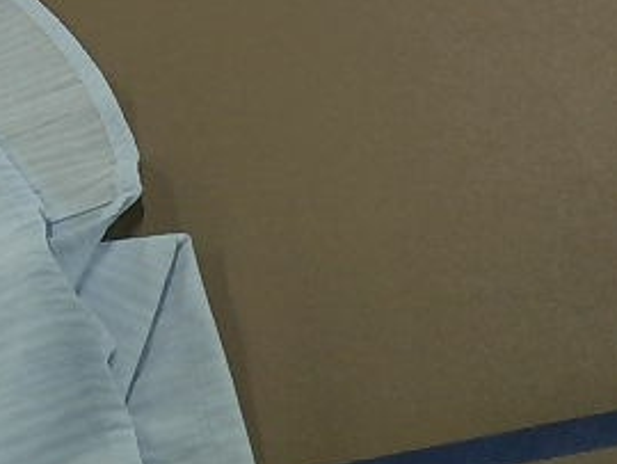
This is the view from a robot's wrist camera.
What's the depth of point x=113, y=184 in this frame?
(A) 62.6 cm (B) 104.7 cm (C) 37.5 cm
(C) 37.5 cm
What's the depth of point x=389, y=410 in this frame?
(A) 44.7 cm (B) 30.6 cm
(B) 30.6 cm
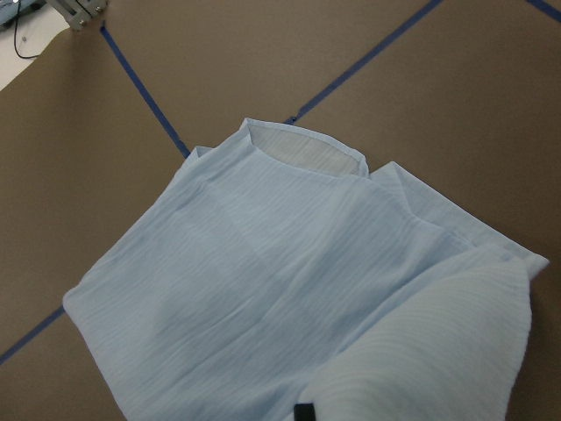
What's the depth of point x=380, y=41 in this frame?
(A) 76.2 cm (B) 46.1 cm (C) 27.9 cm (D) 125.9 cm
(B) 46.1 cm
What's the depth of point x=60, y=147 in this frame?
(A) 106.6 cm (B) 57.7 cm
(B) 57.7 cm
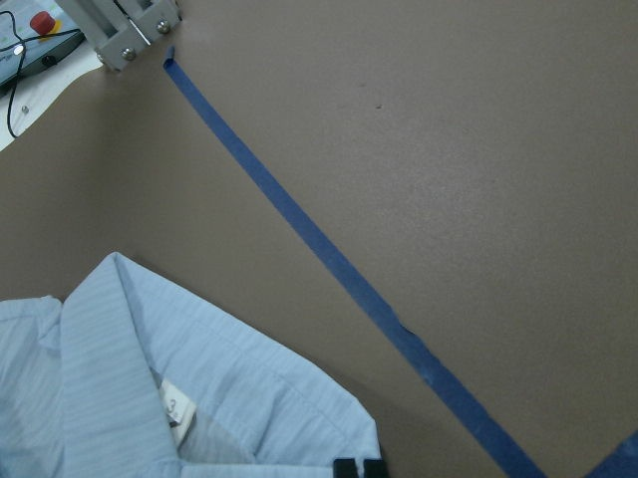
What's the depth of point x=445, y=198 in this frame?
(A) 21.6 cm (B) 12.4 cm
(A) 21.6 cm
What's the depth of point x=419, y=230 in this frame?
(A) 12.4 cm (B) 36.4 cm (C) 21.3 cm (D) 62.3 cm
(C) 21.3 cm
